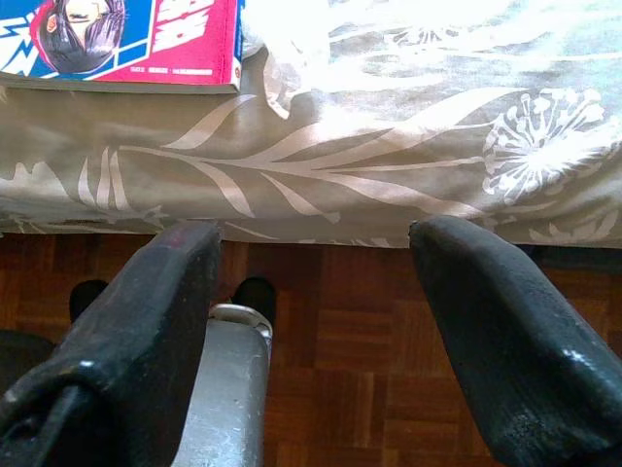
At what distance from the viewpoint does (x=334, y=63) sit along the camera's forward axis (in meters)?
0.251

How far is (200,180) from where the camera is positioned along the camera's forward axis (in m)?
0.280

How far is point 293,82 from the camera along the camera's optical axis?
0.245 m

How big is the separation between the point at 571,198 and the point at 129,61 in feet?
1.075

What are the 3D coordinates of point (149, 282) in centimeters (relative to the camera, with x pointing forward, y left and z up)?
(6.4, 2.7, -0.8)

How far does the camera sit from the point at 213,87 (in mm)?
240

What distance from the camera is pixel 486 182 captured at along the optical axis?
0.906ft

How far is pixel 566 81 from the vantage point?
263mm

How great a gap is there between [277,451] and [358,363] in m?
0.220

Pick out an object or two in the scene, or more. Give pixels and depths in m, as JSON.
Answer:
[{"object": "parquet wood floor", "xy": [389, 370], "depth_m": 0.723}]

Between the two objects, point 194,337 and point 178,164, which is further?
point 178,164

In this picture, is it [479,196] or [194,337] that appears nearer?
[194,337]

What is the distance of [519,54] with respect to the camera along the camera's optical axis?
0.851ft

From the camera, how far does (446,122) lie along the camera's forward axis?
10.27 inches

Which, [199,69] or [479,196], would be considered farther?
[479,196]

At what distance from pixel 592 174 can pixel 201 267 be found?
1.019 feet

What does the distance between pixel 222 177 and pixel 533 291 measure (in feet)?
0.801

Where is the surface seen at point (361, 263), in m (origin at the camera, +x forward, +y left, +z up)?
(0.730, -0.096, -0.057)
